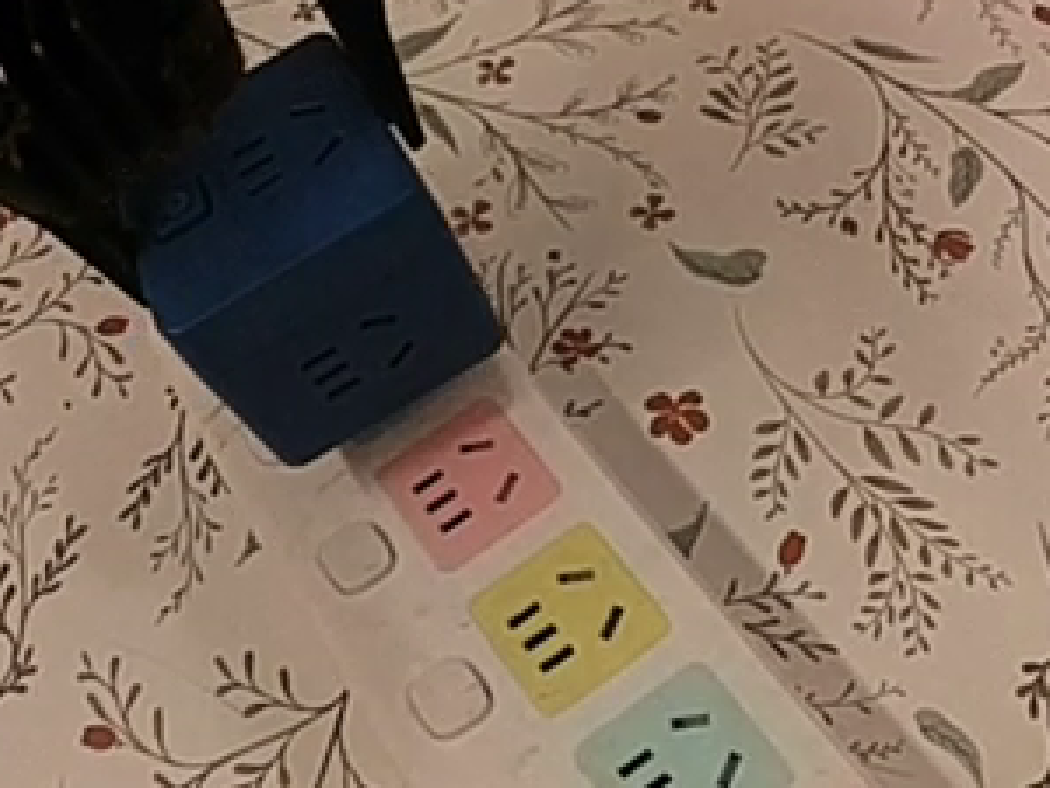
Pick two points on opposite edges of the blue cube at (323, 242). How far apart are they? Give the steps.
Physical size ≈ 5.5 cm
Edge pixels: (170, 337), (421, 183)
Size in the image = √((421 - 170)² + (337 - 183)²) = 294 px
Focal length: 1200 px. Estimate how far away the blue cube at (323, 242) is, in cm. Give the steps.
Distance = focal length × physical size / size in the image = 1200 × 5.5 / 294 = 22.4 cm
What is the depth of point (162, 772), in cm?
27.3
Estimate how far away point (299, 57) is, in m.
0.25
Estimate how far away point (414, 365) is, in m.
0.26
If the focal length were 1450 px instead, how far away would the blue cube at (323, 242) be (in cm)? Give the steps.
Distance = focal length × physical size / size in the image = 1450 × 5.5 / 294 = 27.1 cm
